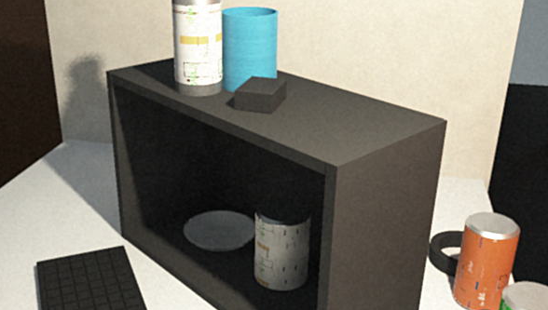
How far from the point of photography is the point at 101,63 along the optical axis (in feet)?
4.057

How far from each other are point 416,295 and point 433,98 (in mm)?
484

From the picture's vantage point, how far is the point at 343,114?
693 mm

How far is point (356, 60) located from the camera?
3.723 ft

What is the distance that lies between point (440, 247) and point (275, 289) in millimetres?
293

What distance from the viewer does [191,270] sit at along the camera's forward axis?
85.0cm

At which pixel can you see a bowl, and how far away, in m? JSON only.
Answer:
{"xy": [220, 230], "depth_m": 0.946}

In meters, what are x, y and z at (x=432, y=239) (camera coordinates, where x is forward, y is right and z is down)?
(0.927, 0.244, 0.131)

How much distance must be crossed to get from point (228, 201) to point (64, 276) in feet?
1.042

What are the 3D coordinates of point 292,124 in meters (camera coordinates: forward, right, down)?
(0.659, 0.020, -0.034)

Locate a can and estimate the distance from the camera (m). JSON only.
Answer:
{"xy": [485, 261], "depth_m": 0.770}

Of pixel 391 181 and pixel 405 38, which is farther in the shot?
pixel 405 38

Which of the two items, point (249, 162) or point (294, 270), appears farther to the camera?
point (249, 162)

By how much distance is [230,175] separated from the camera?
1010mm

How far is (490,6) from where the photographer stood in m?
1.054

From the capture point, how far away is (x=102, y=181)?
3.716ft

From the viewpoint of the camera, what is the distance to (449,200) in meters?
1.099

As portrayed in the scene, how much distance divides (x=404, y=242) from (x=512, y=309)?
0.131 meters
